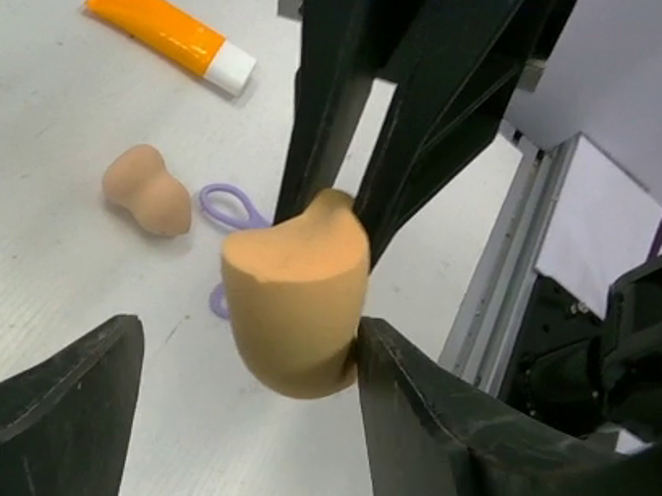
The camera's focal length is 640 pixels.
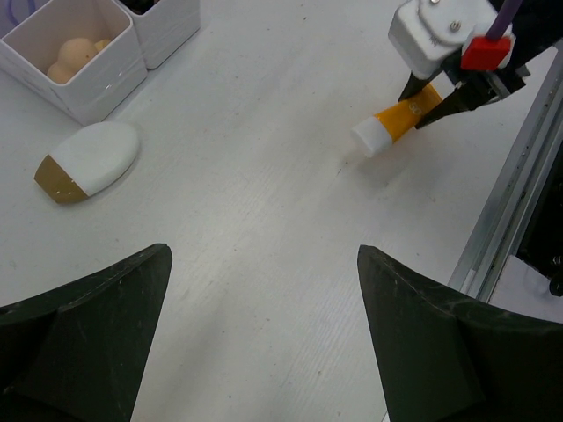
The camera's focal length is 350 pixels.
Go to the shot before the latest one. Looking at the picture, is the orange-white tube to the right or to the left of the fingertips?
left

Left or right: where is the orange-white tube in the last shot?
right

